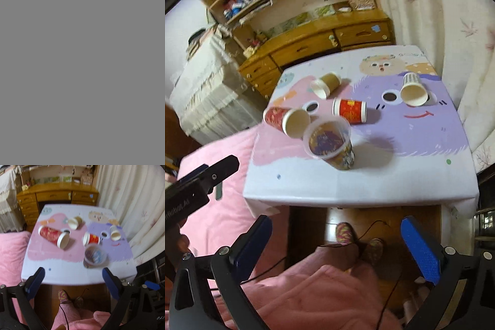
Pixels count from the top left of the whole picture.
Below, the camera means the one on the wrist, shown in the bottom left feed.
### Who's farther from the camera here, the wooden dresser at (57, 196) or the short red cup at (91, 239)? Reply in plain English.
The wooden dresser is farther.

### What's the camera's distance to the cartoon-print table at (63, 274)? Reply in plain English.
Roughly 14.0 in from the viewpoint.

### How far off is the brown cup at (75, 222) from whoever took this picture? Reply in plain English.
It's about 18.7 in away.

